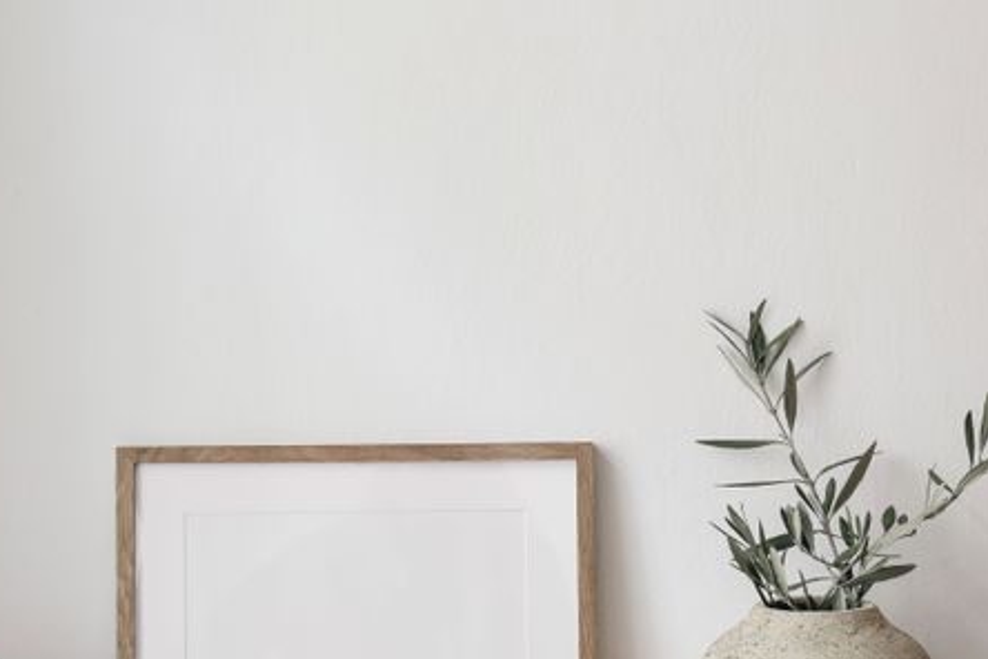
how far is the olive tree sprig @ (819,493) from the wooden picture frame @ (290,482) in real life ~0.43 m.
How far is the olive tree sprig @ (819,493) from where the picture was taken? ~1.98 m.
Give me the range from the camera to the wooden picture frame @ (290,482). ~1.97 m.
